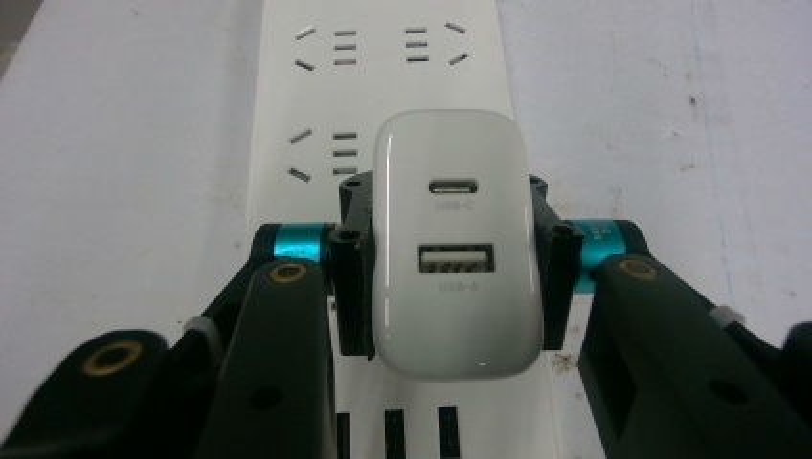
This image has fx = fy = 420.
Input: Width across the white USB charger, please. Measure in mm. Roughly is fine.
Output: 32 mm.
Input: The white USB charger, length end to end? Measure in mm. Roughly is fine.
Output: 58 mm.
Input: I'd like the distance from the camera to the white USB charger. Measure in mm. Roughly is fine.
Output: 84 mm.
